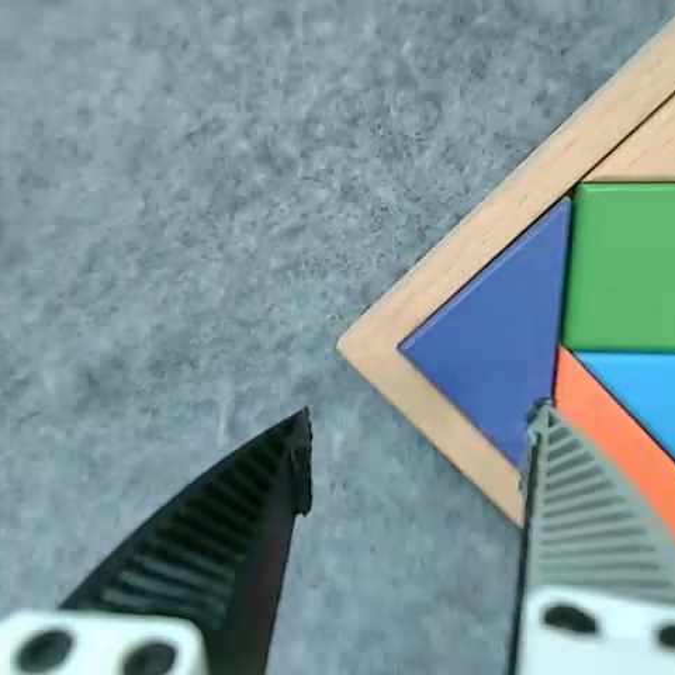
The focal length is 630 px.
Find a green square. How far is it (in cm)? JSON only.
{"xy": [664, 269], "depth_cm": 13.0}
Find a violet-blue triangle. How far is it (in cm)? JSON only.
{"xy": [502, 339], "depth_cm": 13.9}
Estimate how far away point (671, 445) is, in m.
0.142
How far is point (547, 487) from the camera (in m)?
0.099
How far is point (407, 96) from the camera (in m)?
0.135
